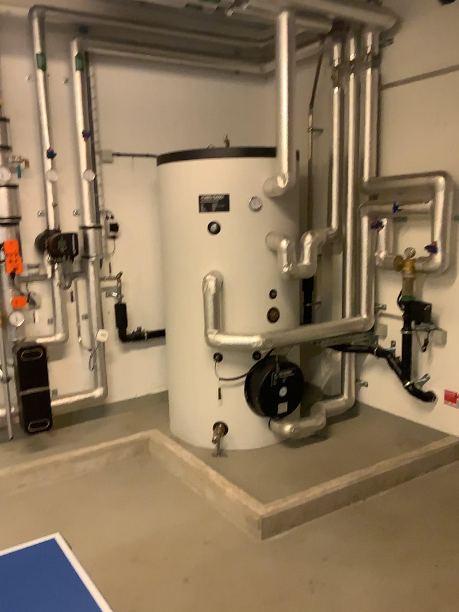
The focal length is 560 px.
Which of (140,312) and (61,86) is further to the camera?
(140,312)

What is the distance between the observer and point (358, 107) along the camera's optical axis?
153 inches

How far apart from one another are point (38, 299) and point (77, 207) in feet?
2.37

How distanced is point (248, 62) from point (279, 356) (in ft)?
8.40

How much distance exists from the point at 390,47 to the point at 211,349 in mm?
2307

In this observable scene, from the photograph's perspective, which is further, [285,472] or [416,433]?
[416,433]

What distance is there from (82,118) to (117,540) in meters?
2.84

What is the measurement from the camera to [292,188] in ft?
14.9

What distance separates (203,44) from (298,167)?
4.02 ft

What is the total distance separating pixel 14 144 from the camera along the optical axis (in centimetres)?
377

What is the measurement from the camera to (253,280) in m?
3.59

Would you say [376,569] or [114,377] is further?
[114,377]

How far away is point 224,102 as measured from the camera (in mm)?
4634

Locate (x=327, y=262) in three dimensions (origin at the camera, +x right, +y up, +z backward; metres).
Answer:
(0.73, 0.33, -4.20)

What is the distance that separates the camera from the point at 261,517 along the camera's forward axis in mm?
2758

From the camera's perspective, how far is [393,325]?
3.95m

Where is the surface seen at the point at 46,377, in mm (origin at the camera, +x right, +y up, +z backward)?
(-1238, -486, -3753)

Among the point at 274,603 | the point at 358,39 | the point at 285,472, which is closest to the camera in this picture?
the point at 274,603

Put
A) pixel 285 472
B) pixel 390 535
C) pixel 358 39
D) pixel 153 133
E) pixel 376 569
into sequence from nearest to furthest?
1. pixel 376 569
2. pixel 390 535
3. pixel 285 472
4. pixel 358 39
5. pixel 153 133

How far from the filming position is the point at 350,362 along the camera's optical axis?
13.6 ft

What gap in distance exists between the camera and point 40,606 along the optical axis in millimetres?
1199

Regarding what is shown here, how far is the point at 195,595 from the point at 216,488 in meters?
0.81

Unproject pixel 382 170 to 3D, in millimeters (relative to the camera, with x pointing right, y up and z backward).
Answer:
(1049, 930, -3853)
